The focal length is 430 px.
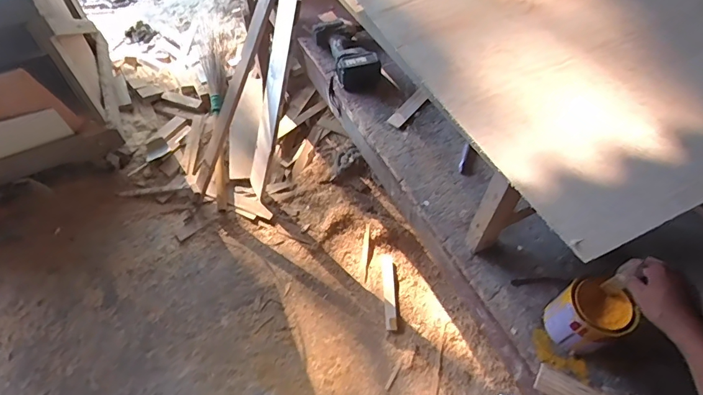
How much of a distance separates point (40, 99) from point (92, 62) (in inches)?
18.05

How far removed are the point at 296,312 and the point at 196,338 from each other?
38.2 centimetres

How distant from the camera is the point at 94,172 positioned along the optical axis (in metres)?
2.027

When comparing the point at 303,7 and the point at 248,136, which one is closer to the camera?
the point at 303,7

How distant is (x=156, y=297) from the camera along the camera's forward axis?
5.732ft

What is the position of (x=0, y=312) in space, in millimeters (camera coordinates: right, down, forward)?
(-1389, 456, 1707)

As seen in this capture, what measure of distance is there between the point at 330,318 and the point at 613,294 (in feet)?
3.647

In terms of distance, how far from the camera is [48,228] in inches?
77.31

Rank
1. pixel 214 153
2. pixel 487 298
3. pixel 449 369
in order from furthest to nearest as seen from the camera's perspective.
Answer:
pixel 214 153
pixel 449 369
pixel 487 298

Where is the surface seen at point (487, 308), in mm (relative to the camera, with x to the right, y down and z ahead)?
(273, 222, 863)

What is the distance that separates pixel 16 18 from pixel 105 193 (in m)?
0.809

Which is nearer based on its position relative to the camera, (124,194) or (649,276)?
(649,276)

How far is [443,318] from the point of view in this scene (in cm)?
164.1

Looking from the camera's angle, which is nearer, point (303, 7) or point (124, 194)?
point (303, 7)

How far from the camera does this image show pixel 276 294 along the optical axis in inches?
67.67

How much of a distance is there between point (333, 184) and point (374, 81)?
85.0 cm

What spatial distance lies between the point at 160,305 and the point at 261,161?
2.348 feet

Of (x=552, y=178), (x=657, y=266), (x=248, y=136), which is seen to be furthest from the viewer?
(x=248, y=136)

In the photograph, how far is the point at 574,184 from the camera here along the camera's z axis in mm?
455

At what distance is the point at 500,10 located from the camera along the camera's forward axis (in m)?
0.650

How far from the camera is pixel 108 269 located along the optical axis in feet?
5.965

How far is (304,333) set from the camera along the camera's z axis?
5.344 ft

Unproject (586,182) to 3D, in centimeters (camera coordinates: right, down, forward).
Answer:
(25.0, -1.6, 45.9)
